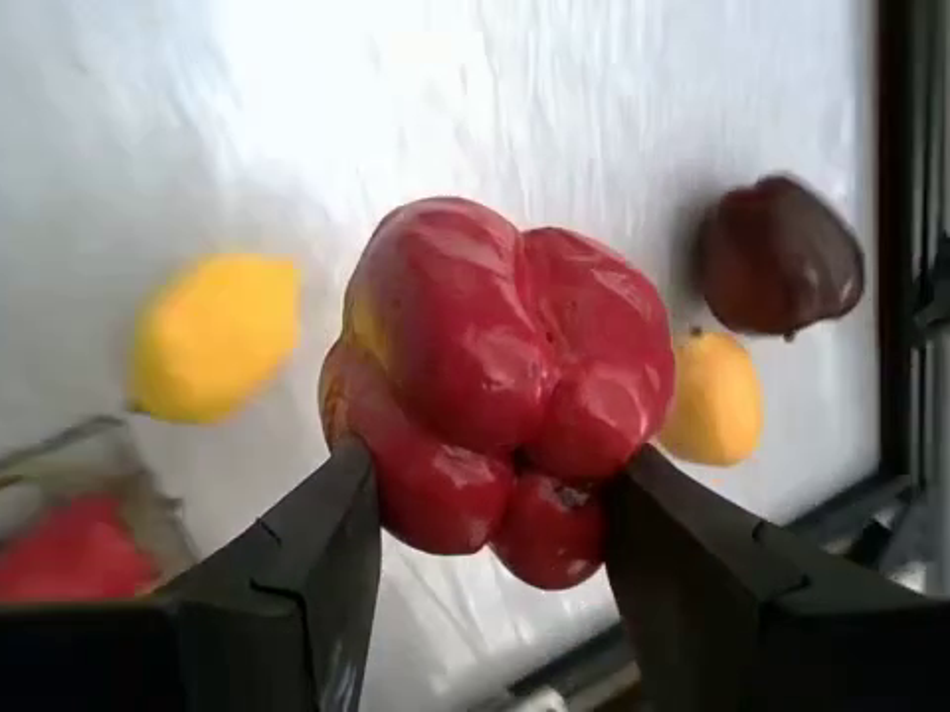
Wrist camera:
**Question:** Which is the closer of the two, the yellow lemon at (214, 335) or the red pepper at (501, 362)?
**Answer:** the red pepper

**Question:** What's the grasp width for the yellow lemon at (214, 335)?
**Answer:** 5.5 centimeters

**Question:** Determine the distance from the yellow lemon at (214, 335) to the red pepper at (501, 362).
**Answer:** 15.2 centimeters

